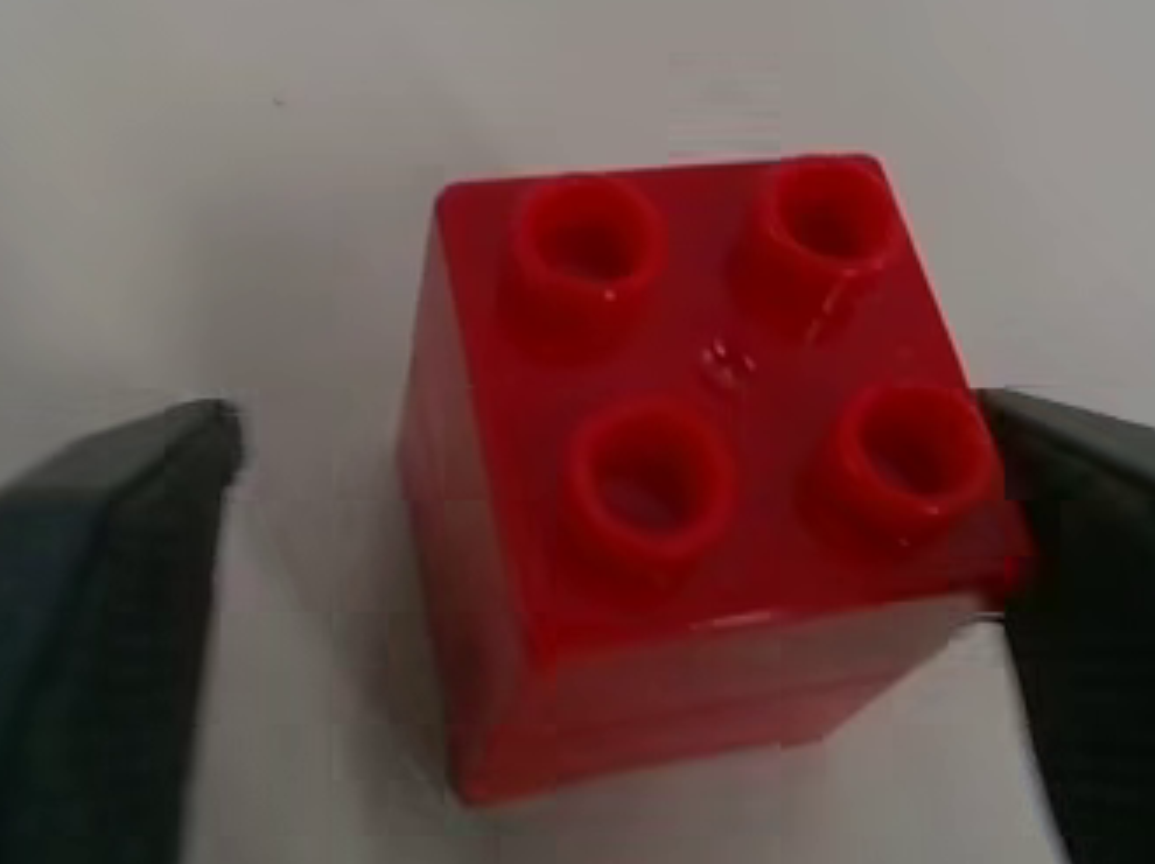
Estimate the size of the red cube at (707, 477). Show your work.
Physical span: about 4.1 cm
Endpoints: (657, 168), (751, 741)
Apparent span = sqrt((751 - 657)^2 + (741 - 168)^2) = 581 px
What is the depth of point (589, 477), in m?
0.078
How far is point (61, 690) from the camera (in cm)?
6.4
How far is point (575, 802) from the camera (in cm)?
10.4
